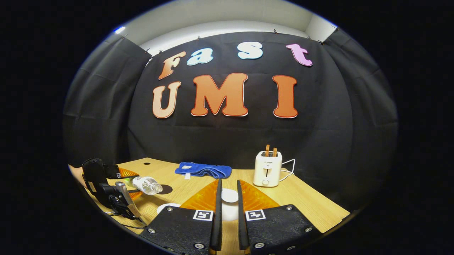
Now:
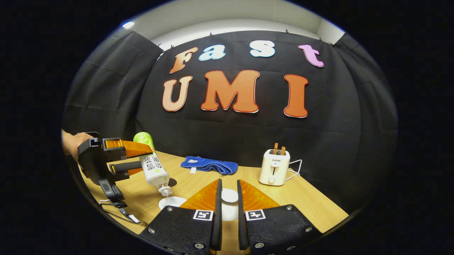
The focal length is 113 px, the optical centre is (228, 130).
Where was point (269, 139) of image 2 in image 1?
[260, 141]
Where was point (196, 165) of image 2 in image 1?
[190, 170]
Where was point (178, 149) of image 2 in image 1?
[171, 156]
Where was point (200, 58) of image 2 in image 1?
[188, 62]
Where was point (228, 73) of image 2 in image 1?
[216, 77]
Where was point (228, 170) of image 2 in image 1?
[222, 174]
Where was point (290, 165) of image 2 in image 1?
[283, 166]
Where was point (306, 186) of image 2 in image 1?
[302, 185]
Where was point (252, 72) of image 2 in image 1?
[240, 75]
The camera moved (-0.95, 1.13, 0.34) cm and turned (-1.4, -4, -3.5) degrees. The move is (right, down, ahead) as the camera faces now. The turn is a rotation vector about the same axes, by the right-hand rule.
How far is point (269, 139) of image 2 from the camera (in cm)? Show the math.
Match in image 1: (260, 141)
Lens distortion: small
Without the rotation = (260, 141) rotated by (1.4, 4, 3.5) degrees = (268, 141)
Parallax in y = 141 − 139 = 2 px, too small to triangulate
Depth ≈ 59.6 cm
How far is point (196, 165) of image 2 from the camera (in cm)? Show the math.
Match in image 1: (190, 170)
Lens distortion: too large to triangulate
Depth ≈ 60.9 cm
